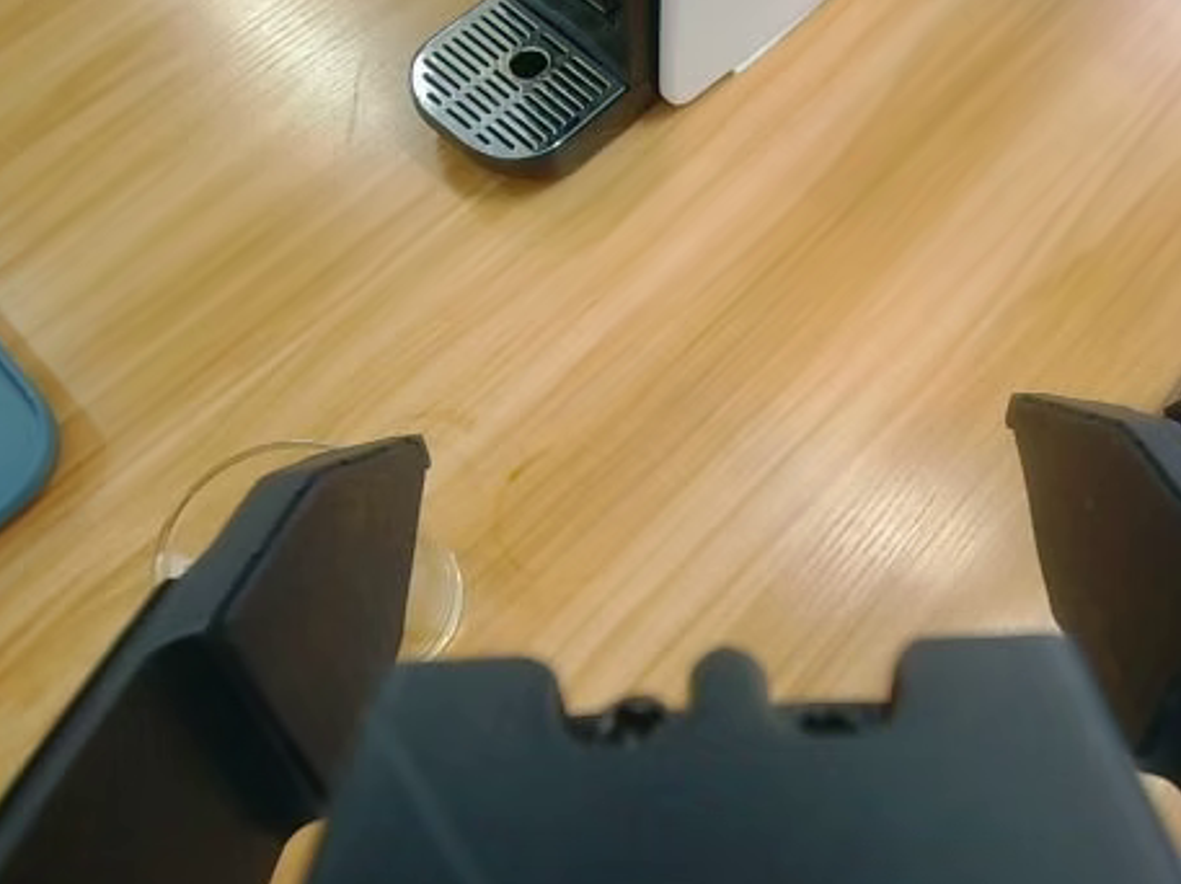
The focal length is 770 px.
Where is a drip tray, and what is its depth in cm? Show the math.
Position in the image: (497, 81)
Edges: (437, 33), (575, 138)
Size in pixels = √((575 − 437)² + (138 − 33)²) = 173 px
Actual size ≈ 8.3 cm
Distance from the camera = focal length × actual size ÷ size in pixels = 770 × 8.3 ÷ 173 = 36.9 cm
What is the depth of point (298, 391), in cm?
32.2
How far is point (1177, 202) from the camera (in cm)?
39.1
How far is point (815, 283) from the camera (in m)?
0.359
